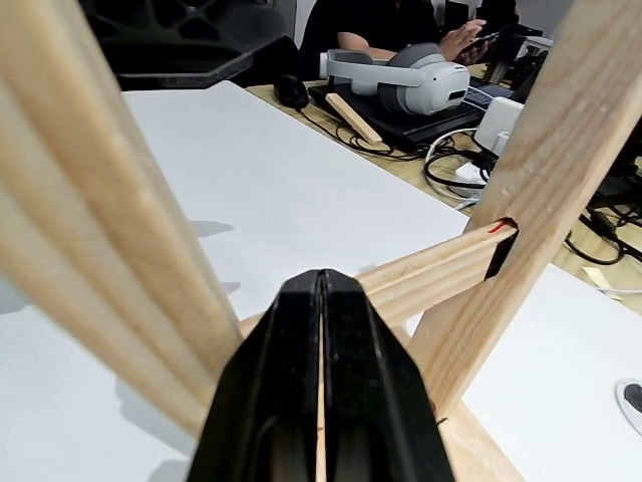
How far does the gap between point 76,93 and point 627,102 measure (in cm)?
15.2

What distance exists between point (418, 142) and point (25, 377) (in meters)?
0.560

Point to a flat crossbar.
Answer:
(431, 267)

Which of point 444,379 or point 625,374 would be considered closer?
point 444,379

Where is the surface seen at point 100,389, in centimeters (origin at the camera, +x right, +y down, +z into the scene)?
(-13.8, 8.1, 19.0)

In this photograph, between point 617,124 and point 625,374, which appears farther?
point 625,374

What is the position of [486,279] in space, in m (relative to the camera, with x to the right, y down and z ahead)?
(0.082, 0.010, 0.151)

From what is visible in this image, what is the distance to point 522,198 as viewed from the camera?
0.132 meters

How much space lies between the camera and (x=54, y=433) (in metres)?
0.170

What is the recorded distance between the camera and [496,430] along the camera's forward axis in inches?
8.31

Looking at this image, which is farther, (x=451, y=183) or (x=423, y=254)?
(x=451, y=183)

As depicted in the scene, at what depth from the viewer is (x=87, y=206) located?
6.1 centimetres

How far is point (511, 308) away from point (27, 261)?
182mm

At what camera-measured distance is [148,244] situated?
0.226 feet

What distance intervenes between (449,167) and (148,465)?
1.709ft

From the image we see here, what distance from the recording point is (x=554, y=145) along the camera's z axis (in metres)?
0.118

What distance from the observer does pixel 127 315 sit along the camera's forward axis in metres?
0.075

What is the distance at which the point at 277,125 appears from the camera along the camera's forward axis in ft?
1.647
